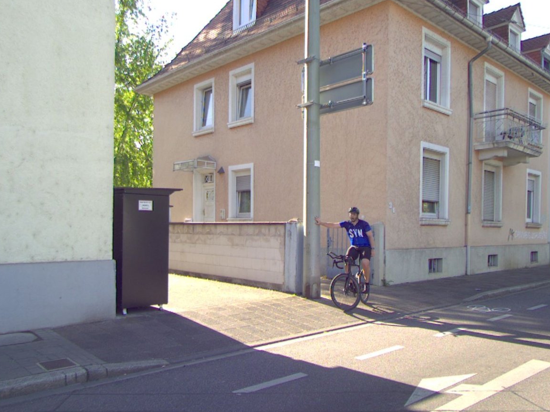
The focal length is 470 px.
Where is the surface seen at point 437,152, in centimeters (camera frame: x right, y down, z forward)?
(483, -153, 1474)

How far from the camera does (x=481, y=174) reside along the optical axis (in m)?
16.5

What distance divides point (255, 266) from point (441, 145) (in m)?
7.14

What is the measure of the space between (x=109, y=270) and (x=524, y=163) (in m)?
17.5

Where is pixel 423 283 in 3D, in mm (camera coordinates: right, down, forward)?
(3797, 1943, 12513)

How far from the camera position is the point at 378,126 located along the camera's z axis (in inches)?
501

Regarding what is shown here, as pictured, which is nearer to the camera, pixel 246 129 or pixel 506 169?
pixel 246 129

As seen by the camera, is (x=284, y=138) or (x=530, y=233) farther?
(x=530, y=233)

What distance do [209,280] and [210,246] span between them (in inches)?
40.4

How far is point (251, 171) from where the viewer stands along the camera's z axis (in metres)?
16.3

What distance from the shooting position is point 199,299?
8.60 metres

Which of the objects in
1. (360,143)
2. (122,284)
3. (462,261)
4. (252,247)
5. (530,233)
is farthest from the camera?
(530,233)

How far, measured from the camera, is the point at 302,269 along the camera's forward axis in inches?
395

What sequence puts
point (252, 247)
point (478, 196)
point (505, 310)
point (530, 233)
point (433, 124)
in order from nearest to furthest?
point (505, 310)
point (252, 247)
point (433, 124)
point (478, 196)
point (530, 233)

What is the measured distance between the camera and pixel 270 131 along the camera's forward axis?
15.5 m

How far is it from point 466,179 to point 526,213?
212 inches

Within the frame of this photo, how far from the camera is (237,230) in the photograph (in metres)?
11.3

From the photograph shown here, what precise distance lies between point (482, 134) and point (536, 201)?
249 inches

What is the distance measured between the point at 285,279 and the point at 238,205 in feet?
23.5

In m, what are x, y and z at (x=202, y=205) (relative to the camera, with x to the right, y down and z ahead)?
(-2.89, -0.02, 18.49)

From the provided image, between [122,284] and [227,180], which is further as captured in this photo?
[227,180]

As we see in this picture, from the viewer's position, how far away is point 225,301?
8.49 m

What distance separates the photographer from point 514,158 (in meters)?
17.8
